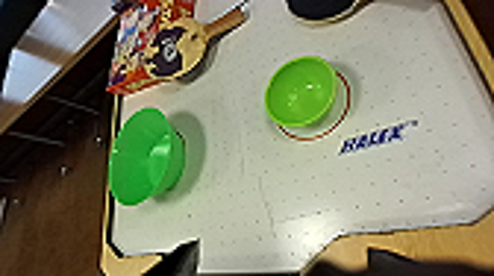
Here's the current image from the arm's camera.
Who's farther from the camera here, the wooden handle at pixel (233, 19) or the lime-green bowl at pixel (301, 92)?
the wooden handle
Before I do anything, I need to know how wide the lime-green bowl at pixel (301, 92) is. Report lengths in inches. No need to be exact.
4 inches
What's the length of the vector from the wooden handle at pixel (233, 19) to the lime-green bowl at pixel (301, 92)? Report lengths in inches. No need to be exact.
10 inches
